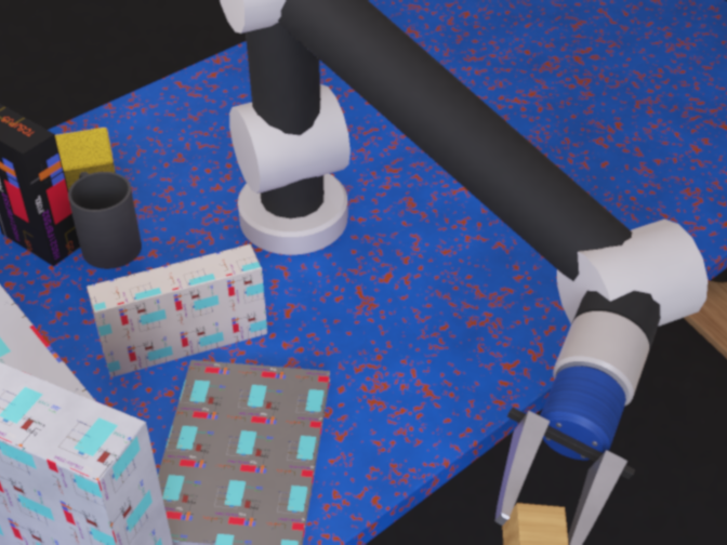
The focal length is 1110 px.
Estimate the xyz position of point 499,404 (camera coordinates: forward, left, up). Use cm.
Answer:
(111.8, -13.6, -13.3)

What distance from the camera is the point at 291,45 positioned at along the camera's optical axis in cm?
111.2

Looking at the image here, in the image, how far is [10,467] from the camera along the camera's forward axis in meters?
0.860

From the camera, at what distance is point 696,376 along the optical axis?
1.994 meters

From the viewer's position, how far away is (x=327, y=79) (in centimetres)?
152.4

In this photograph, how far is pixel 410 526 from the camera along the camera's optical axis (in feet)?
5.818

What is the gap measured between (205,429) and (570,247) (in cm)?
39.2

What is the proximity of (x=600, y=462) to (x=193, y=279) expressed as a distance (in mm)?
434

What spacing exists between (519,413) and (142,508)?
12.76 inches

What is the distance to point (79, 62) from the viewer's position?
2709mm

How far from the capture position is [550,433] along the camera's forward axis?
0.952 m

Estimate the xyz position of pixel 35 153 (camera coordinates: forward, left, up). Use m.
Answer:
(1.160, 0.341, 0.124)

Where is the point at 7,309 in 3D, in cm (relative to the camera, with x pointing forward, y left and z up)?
(112.8, 36.0, -3.8)

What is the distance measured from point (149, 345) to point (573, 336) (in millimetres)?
427

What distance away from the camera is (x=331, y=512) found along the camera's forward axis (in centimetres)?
102.8

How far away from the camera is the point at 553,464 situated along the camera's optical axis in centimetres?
185.8

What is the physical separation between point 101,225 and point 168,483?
0.320 m
